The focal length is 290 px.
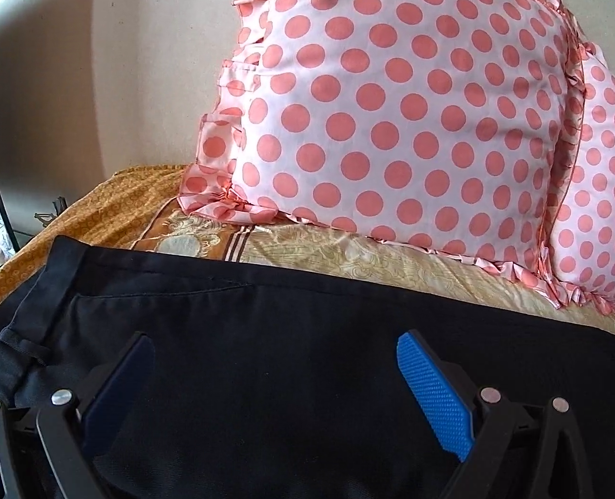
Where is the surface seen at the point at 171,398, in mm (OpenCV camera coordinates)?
(-77, 88, 142)

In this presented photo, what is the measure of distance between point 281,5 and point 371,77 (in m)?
0.134

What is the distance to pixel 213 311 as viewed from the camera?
20.5cm

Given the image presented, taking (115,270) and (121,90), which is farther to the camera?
(121,90)

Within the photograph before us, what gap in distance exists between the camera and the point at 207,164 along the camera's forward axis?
0.345 metres

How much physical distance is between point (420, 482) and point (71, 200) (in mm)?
750

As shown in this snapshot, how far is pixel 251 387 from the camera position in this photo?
16.1cm

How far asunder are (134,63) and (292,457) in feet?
1.780

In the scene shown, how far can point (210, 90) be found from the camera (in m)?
0.378

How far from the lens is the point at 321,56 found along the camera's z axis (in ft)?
0.817

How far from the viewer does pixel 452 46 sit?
230 millimetres

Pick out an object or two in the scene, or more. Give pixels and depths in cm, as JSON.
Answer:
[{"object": "dark pants", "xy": [279, 371], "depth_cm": 17.5}, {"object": "larger pillow", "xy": [393, 99], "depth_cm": 25.7}]

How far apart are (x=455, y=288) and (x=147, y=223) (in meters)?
0.341

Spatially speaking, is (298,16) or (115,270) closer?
(115,270)

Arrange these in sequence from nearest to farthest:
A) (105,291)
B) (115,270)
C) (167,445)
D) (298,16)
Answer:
(167,445), (105,291), (115,270), (298,16)

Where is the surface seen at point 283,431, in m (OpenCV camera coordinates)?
(-0.011, 0.100, 0.138)

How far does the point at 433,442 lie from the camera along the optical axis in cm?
13.5

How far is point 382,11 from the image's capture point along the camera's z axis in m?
0.222
